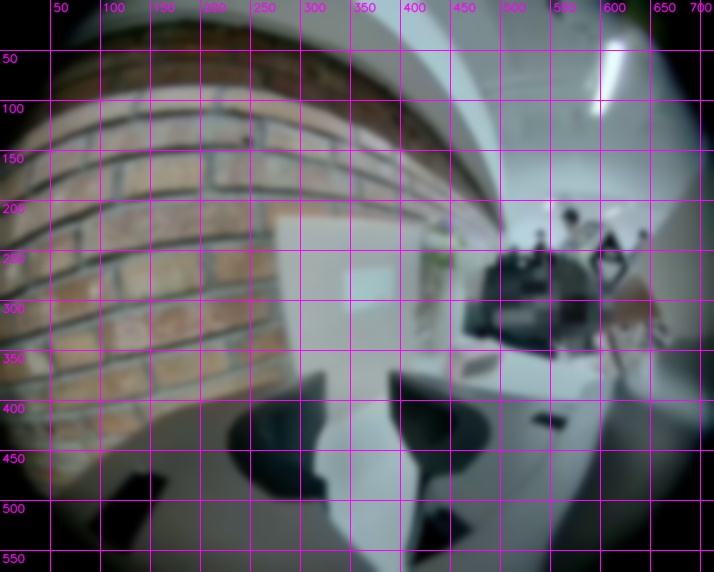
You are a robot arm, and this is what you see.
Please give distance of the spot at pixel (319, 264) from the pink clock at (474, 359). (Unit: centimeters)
36.0 cm.
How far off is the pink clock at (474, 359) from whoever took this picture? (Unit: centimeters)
30.0 cm.
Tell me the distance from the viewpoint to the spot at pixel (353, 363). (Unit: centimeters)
24.8 cm.
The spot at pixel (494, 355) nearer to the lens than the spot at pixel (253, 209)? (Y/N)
N.
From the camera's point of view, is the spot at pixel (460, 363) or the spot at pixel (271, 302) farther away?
The spot at pixel (460, 363).
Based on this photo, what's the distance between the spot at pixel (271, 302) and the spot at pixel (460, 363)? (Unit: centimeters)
37.3 cm.
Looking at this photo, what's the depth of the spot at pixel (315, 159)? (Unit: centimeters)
23.1 cm.
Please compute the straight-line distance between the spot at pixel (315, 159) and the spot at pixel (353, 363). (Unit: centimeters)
33.3 cm.
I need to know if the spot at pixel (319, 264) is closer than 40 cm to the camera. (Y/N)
Y.
